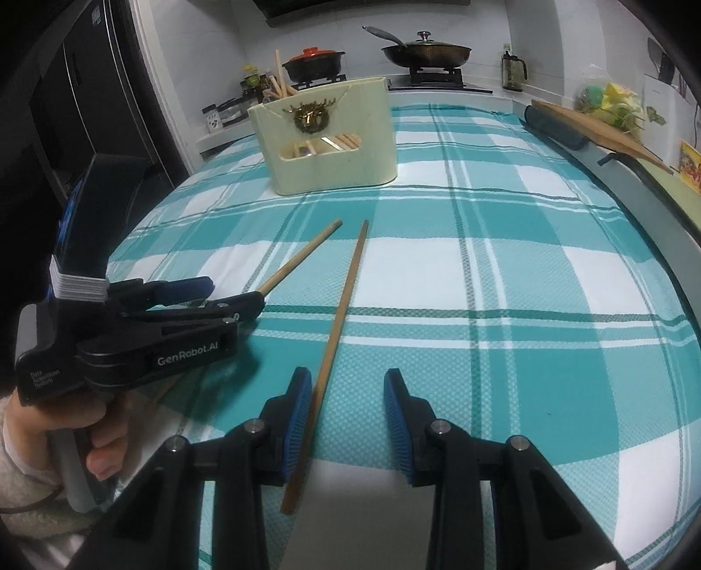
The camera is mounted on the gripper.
The estimated depth of the cream utensil holder at [329, 145] from the camera is 26.4 cm.
The distance between the camera and point [136, 347] comes out to 8.5 cm.
Along the camera's viewing axis, point [456, 151] is 33.1 cm out.
The camera sees point [350, 200] at a depth of 27.6 cm.
The camera is separated from point [490, 176] by 26.9 cm.
Between point [242, 492] and point [479, 335], the nearer to the camera turns out to be point [242, 492].
In the real scene, point [136, 347] and point [350, 200] are separated by 24.8 cm, point to point.
The distance between the camera and point [402, 423] comes out to 8.8 cm.
